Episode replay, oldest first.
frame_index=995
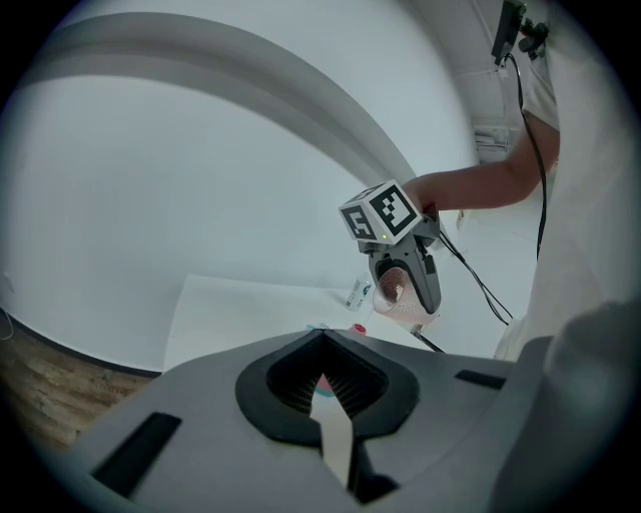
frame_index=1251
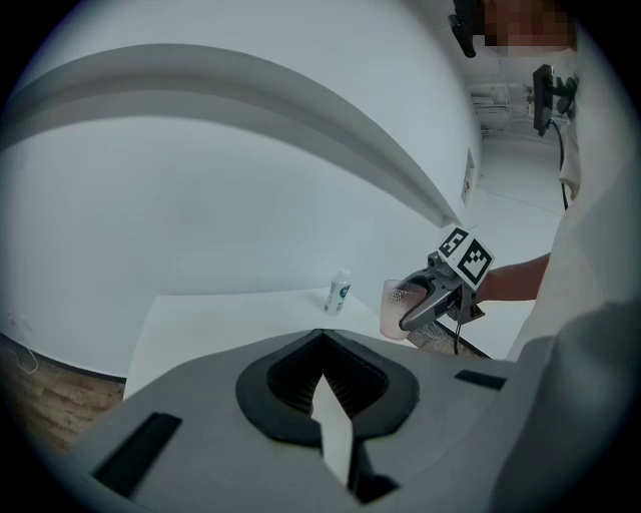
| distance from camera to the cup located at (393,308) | 0.231 m |
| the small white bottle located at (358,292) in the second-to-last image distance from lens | 0.599 m |
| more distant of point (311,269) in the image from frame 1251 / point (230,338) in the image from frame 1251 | point (311,269) in the image from frame 1251 |
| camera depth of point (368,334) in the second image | 0.491 m |
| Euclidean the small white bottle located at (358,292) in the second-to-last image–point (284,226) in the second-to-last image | 0.391 m |
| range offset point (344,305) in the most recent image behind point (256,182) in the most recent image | 0.177 m |
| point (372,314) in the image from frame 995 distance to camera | 0.654 m |
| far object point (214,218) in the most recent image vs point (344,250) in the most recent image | point (344,250) in the most recent image |
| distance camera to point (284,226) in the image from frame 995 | 0.566 m |
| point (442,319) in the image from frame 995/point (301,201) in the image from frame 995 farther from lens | point (442,319) in the image from frame 995 |
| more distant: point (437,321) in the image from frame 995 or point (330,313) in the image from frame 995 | point (437,321) in the image from frame 995 |
